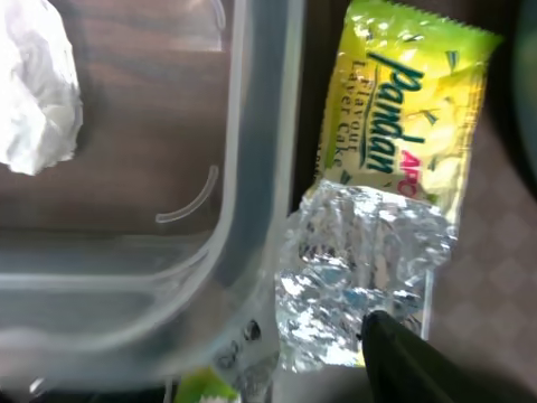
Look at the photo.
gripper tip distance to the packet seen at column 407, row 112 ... 92 millimeters
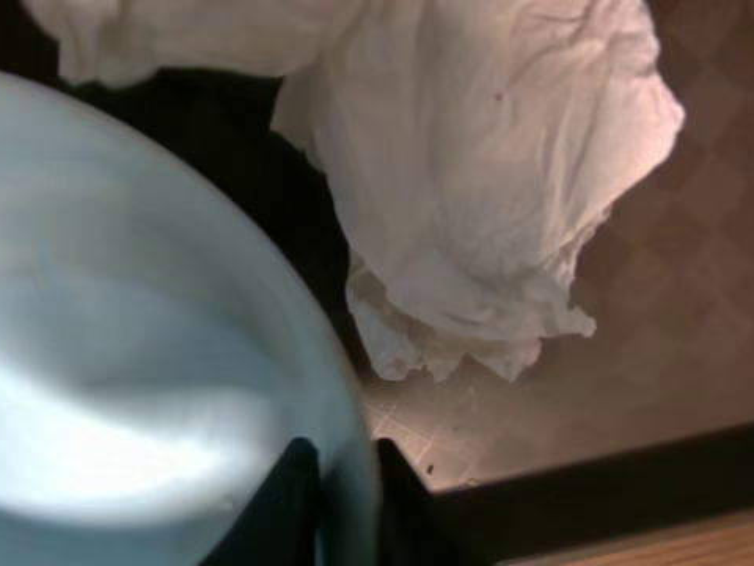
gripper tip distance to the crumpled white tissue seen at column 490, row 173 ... 59 millimeters
